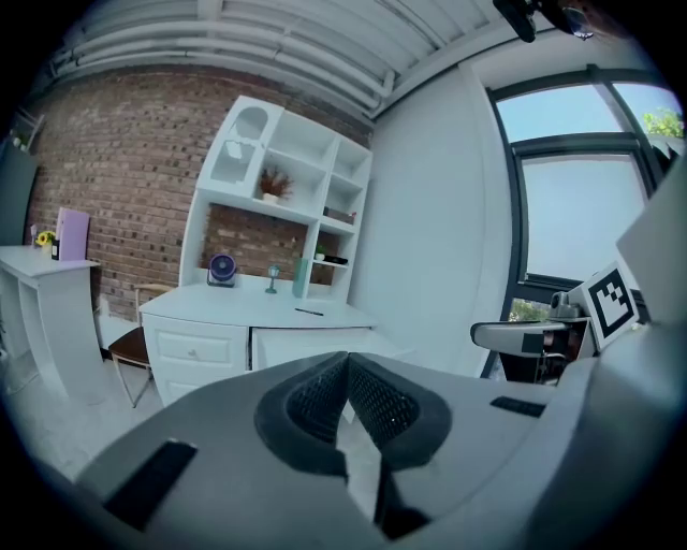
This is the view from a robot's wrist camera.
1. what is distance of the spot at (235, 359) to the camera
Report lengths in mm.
Approximately 481 millimetres.
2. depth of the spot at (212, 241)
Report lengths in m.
It's roughly 0.894 metres from the lens.
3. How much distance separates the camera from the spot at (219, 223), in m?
Depth: 0.903 metres.
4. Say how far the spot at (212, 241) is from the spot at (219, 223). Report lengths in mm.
Roughly 126 millimetres.
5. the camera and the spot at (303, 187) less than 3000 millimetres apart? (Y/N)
Y
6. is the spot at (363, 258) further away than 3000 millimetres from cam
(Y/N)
N
